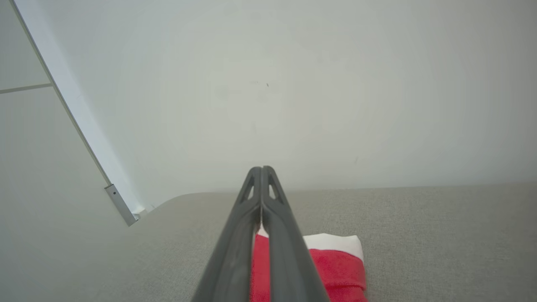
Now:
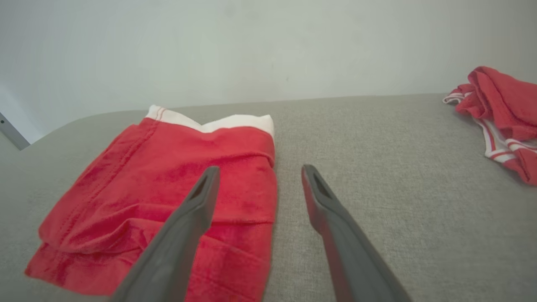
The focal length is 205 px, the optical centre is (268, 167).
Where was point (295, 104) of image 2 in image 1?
[371, 201]
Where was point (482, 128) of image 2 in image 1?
out of view
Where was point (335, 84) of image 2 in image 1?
[408, 169]
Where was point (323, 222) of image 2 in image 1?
out of view
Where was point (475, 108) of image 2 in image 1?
out of view
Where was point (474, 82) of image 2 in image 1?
out of view
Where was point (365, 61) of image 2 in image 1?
[439, 146]
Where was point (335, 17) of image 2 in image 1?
[400, 113]
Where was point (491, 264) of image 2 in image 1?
out of view
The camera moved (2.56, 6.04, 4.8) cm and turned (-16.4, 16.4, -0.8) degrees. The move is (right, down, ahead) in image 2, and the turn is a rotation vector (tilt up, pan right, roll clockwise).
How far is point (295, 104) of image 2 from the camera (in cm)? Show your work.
Same point in image 1: (371, 201)
Lens distortion: small
Corrected for the turn = (371, 201) rotated by (16.4, -16.4, 0.8) degrees = (304, 142)
Shift in y = 142 - 104 = 38 px
Pixels from centre = 142 - 167 = -25 px
Depth = (focal length * move down - pixels from centre * move ahead) / shift = (205 * 6.04 - (-25) * 4.8) / 38 = (1238.2 - (-120)) / 38 = 1358.2 / 38 = 35.7 cm
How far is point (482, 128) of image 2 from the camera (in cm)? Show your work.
Same point in image 1: out of view, so can't triangulate
Depth ~ 23.2 cm
